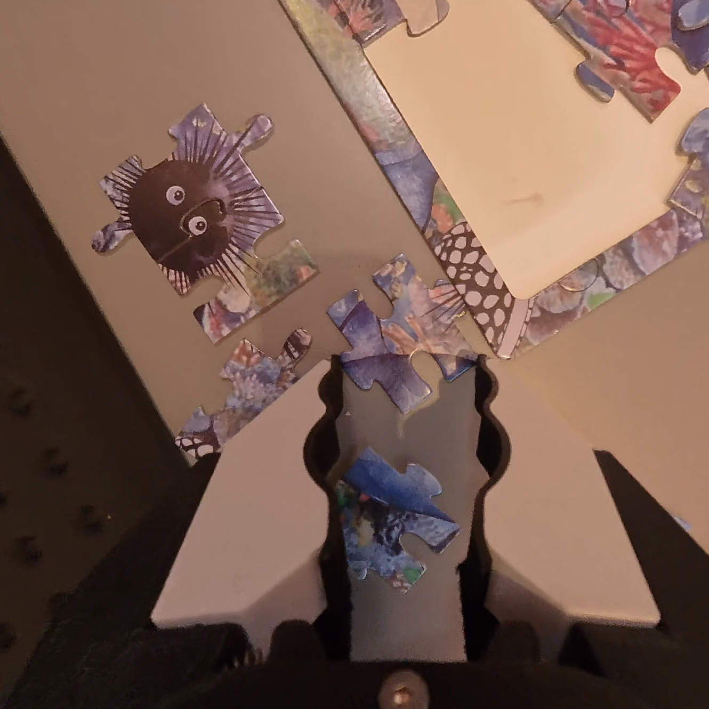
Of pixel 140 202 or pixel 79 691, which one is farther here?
pixel 140 202

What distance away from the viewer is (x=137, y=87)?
0.564 feet

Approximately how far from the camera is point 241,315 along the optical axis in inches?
6.46

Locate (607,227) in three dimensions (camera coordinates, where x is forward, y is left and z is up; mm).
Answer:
(147, -90, 43)

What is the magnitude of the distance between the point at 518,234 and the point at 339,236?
64mm

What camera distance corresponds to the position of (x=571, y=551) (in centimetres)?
6.4

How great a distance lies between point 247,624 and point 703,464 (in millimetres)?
162

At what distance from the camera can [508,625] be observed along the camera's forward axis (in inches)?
2.12

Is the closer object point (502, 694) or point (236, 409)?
point (502, 694)

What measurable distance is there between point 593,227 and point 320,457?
4.89 inches

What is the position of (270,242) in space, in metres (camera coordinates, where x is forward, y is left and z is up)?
(0.164, 0.028, 0.038)

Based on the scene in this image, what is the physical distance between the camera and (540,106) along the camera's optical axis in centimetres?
15.2

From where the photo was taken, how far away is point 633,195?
14.6 centimetres

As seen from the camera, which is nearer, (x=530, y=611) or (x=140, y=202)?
(x=530, y=611)

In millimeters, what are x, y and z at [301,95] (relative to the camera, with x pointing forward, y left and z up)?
(165, 17, 88)

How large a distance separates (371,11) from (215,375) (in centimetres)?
13.6

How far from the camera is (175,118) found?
0.170 meters

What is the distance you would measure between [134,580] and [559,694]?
6.2 cm

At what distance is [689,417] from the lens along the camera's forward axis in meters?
0.139

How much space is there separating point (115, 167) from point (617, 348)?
0.620 feet

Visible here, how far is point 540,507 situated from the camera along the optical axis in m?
0.073
